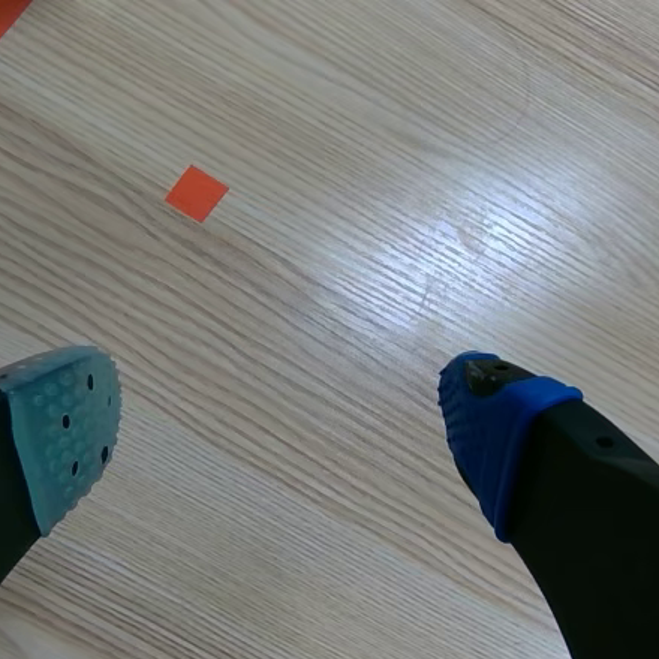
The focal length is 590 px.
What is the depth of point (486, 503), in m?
0.11
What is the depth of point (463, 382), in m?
0.12
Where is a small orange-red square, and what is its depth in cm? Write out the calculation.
Pixel: (196, 193)
Edge pixels: (183, 213), (208, 176)
Size in the image = √((208 - 183)² + (213 - 176)²) = 45 px
Actual size ≈ 2.0 cm
Distance = focal length × actual size / size in the image = 590 × 2.0 / 45 = 26.2 cm
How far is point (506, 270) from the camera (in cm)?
27.0
